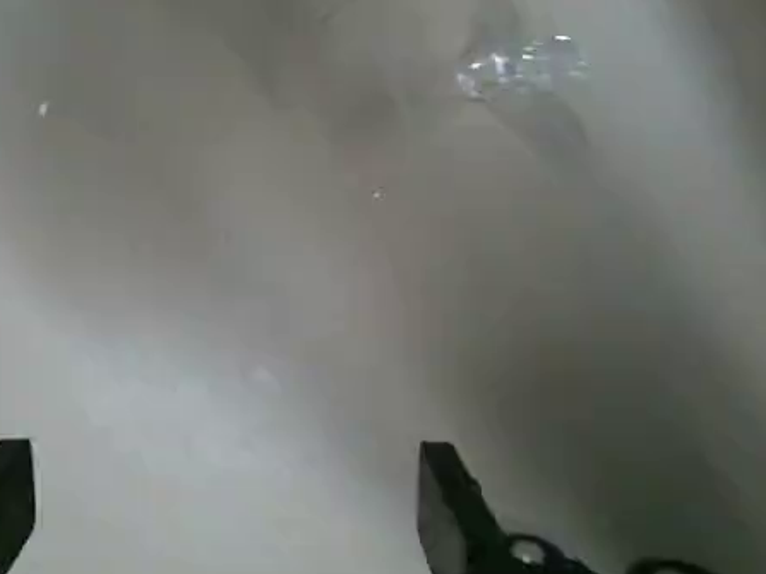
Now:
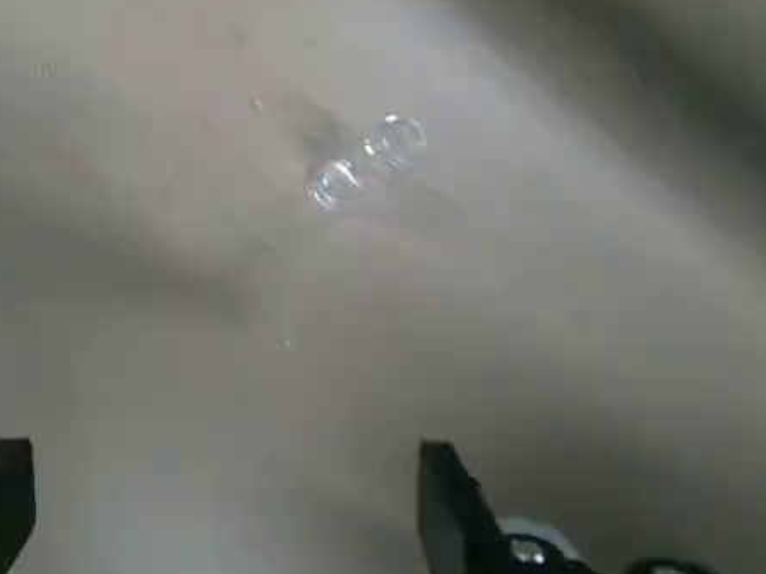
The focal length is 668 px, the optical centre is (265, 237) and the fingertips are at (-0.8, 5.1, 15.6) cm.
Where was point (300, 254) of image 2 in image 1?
[424, 125]
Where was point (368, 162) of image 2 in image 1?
[522, 66]
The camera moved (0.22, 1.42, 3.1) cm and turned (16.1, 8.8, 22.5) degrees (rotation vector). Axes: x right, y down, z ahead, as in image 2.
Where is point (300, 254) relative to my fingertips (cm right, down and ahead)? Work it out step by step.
In image 1: (424, 125)
Lens distortion: small
With the camera's turn undone = (424, 125) rotated by (-16.1, -8.8, -22.5) degrees = (302, 279)
Shift in y = 279 - 254 = 25 px
Pixels from centre = 279 - 237 = 42 px
Depth = (focal length * move down - pixels from centre * move ahead) / shift = (668 * 1.42 - 42 * 3.1) / 25 = (948.56 - 130.2) / 25 = 818.36 / 25 = 32.7 cm
Right of the camera = (x - centre x) * depth / focal length = (300 - 265) * 32.7 / 668 = 1.7 cm
Down from the camera = (y - centre y) * depth / focal length = (254 - 237) * 32.7 / 668 = 0.8 cm
From the fingertips = (right, down, depth) - fingertips = (1.7, 0.8, 32.7) - (-0.8, 5.1, 15.6) = (2.5, -4.3, 17.1) cm
Would the fingertips close on that exact spot? no
